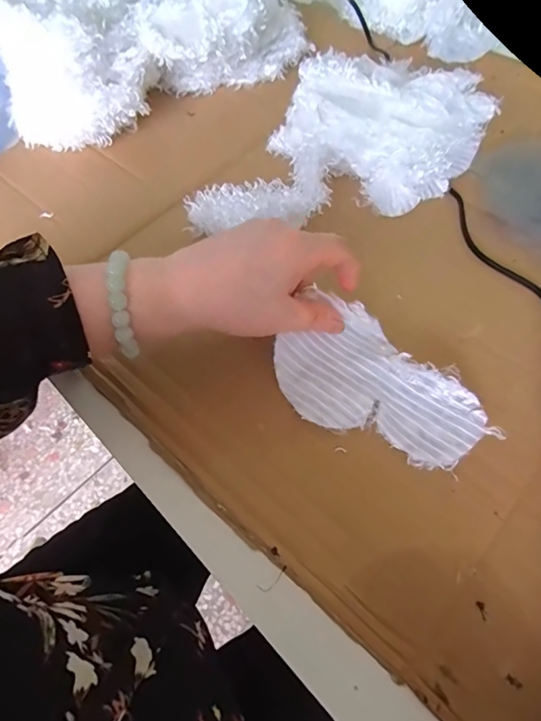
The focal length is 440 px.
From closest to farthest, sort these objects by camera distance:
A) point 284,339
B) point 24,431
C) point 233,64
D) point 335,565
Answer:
point 335,565, point 284,339, point 233,64, point 24,431

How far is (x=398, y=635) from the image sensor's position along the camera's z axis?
0.233 metres

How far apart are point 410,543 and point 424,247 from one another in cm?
23.3

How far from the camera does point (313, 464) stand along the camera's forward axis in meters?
0.275

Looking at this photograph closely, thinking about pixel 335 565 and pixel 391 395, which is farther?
pixel 391 395

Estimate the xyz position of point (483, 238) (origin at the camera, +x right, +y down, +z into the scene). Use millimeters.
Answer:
(177, -101, 364)

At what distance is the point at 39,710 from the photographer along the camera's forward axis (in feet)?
0.591

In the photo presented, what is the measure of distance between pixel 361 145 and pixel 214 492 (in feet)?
1.014

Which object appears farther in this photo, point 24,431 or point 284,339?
point 24,431

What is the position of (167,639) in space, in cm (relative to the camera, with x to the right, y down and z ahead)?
(-7.2, 19.6, 30.8)

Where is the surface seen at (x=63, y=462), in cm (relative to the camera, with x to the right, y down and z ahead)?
(-52.4, 25.9, 110.8)

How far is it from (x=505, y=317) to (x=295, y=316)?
0.168 metres

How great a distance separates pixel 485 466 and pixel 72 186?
1.456 ft

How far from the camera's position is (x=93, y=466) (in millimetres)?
1100

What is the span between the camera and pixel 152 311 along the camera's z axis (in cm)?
24.5

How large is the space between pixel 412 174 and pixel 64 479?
1.059 meters

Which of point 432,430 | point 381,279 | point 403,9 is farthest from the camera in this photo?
point 403,9

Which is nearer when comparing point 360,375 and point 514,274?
point 360,375

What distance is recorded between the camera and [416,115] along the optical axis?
0.367 metres

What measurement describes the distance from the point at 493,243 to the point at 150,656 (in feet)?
1.293

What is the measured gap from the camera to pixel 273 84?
0.489 meters

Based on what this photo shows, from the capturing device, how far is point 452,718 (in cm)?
21.7

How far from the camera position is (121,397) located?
0.300 meters
